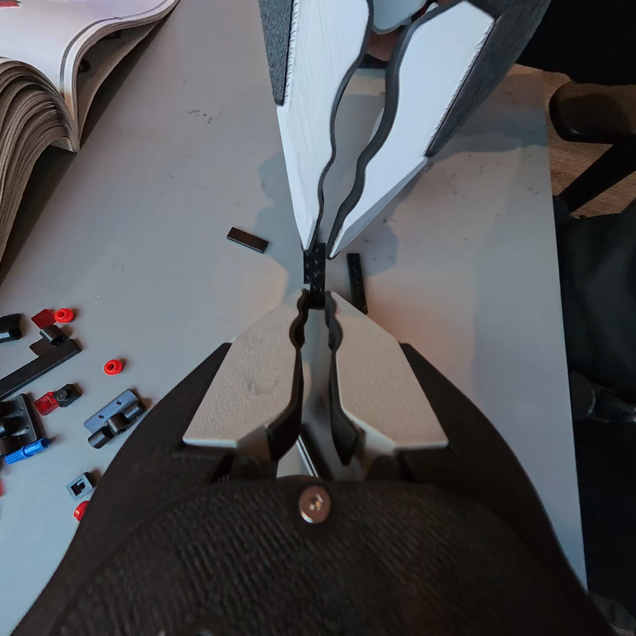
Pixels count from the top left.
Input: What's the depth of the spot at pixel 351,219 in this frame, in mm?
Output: Around 128 millimetres.
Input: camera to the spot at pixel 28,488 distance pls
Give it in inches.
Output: Roughly 4.7 inches from the viewpoint.
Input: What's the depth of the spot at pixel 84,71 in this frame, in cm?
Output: Looks like 17.2 centimetres.
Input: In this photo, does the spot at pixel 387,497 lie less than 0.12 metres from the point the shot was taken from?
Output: yes
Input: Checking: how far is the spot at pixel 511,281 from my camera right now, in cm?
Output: The depth is 18.7 centimetres.
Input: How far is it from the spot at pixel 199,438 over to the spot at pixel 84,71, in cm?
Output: The distance is about 24.9 centimetres.
